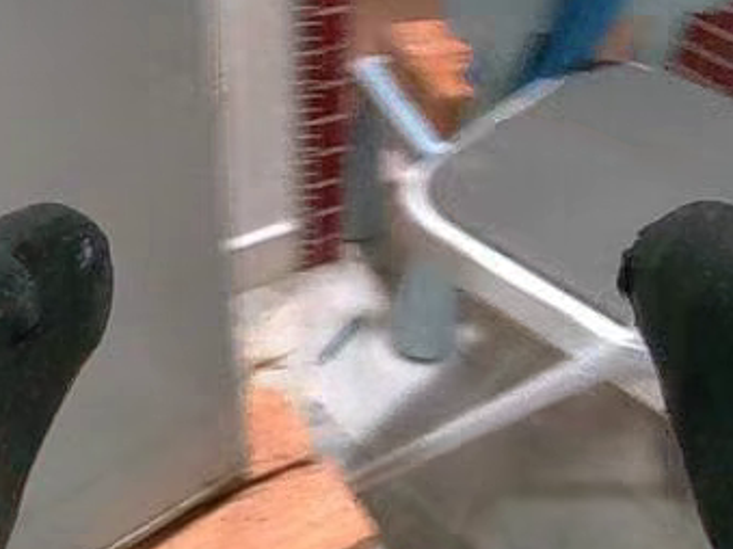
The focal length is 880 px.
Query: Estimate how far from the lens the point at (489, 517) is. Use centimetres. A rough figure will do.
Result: 98 cm
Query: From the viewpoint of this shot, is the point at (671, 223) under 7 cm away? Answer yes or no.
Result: No
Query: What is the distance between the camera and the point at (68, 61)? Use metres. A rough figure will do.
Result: 0.42 m
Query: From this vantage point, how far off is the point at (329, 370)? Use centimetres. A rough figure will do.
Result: 111 cm
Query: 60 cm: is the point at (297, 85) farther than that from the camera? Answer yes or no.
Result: Yes
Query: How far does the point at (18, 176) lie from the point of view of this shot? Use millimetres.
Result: 433 mm
